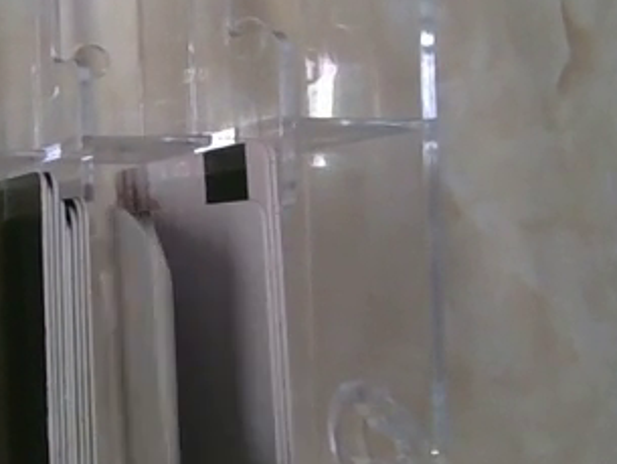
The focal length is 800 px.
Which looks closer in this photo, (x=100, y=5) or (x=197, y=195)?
(x=197, y=195)

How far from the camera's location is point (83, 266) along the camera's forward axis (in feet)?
0.384

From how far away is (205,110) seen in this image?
20.5cm

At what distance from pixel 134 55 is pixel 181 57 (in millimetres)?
12

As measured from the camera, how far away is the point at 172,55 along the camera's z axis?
0.662 ft

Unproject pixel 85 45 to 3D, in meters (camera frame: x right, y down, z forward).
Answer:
(-0.055, -0.046, 0.192)

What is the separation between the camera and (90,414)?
11.6 centimetres

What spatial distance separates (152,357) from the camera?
0.379ft

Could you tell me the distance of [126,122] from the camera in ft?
0.644

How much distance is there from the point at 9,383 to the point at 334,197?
0.120m

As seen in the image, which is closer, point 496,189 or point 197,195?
point 197,195

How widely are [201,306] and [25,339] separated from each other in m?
0.028

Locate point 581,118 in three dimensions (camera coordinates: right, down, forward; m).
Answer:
(0.080, -0.034, 0.252)

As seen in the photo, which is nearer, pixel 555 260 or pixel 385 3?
pixel 385 3

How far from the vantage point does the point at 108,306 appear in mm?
118

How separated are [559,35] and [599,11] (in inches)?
0.67

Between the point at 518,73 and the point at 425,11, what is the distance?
3.4 centimetres

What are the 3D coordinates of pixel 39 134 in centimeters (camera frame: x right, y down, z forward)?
(-6.6, -2.4, 18.7)

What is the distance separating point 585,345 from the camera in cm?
25.2

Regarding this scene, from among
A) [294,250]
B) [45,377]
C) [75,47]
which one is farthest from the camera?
[294,250]

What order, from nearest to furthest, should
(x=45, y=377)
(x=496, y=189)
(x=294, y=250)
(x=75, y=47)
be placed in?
(x=45, y=377)
(x=75, y=47)
(x=294, y=250)
(x=496, y=189)

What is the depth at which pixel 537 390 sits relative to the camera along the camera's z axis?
24.5 centimetres

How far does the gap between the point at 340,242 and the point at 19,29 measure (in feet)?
0.329
